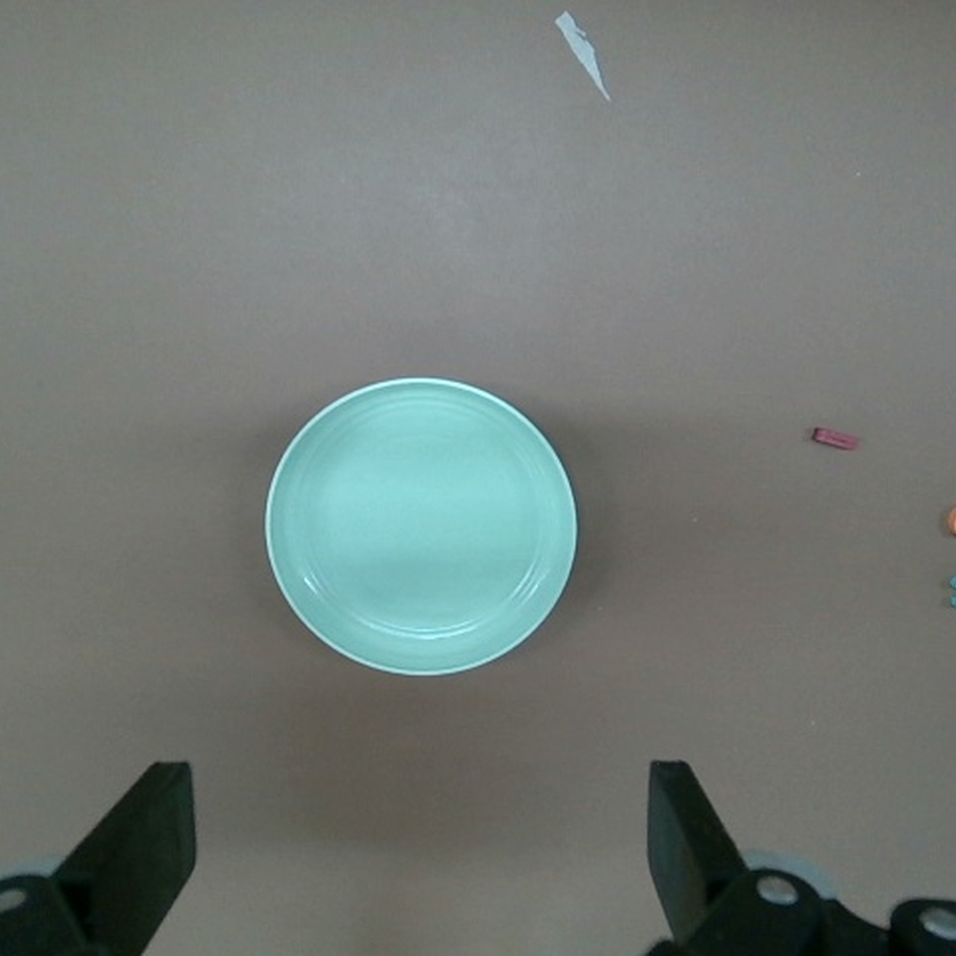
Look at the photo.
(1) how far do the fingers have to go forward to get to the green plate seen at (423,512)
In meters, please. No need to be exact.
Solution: 0.34 meters
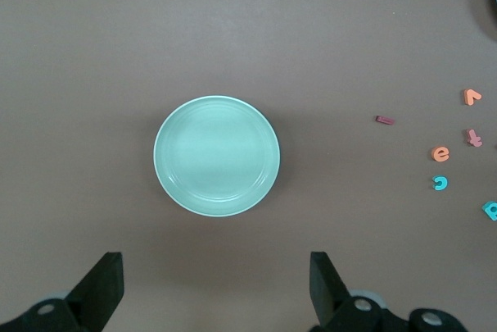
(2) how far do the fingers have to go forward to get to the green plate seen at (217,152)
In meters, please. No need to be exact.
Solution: 0.35 meters
